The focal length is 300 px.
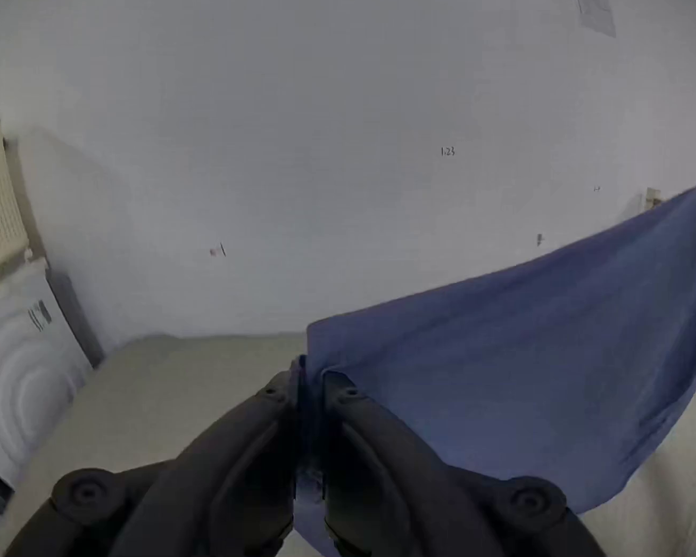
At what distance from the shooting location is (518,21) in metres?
0.551

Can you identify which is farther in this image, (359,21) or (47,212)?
(47,212)

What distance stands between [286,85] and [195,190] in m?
0.359

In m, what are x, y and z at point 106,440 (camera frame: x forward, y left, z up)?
(0.485, 0.541, -0.400)

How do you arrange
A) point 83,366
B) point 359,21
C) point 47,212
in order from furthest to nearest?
point 83,366, point 47,212, point 359,21

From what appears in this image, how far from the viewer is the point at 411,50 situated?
1.928 ft

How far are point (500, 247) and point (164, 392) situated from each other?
1038 millimetres

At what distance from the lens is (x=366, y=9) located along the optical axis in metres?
0.527

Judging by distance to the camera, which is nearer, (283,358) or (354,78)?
(354,78)

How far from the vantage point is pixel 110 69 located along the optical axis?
49.5 centimetres

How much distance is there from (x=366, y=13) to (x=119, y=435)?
1.164 m

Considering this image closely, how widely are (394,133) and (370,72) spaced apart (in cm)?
16.5

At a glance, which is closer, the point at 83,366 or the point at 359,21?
the point at 359,21

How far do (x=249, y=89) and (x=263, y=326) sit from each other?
677 mm

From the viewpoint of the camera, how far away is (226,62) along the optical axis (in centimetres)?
55.3

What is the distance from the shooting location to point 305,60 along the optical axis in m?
0.579

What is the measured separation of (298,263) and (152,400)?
0.541 meters

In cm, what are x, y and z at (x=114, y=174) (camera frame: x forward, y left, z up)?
(64.0, 65.3, 28.2)

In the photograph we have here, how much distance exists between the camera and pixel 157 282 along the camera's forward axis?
0.809m

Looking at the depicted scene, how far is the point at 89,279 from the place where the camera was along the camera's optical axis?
2.563 feet

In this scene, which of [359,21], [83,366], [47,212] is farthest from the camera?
[83,366]

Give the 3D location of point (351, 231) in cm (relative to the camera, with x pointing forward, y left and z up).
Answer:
(79.5, -1.0, 12.3)

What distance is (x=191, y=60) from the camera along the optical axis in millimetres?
535
